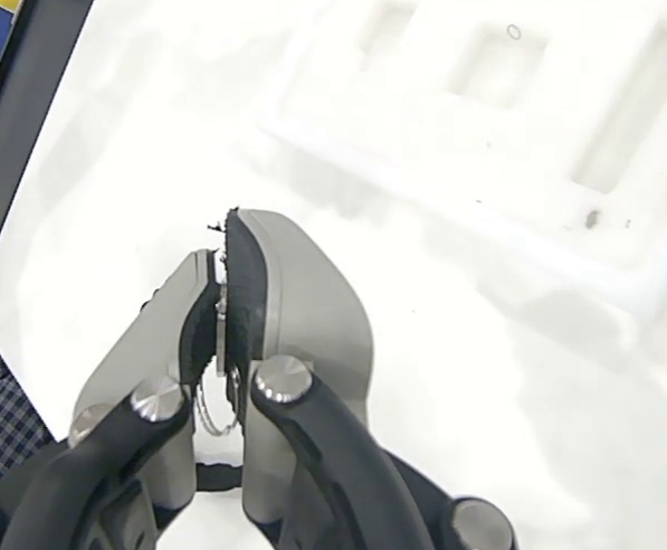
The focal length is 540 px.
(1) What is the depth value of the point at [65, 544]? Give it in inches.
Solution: 2.4 in
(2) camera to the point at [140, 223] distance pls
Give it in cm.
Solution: 55.0 cm
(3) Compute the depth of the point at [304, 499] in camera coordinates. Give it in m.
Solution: 0.083 m
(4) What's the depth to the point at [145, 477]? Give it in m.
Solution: 0.078 m
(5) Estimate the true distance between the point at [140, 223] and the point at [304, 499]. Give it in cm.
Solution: 51.8 cm
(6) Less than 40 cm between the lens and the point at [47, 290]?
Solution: no
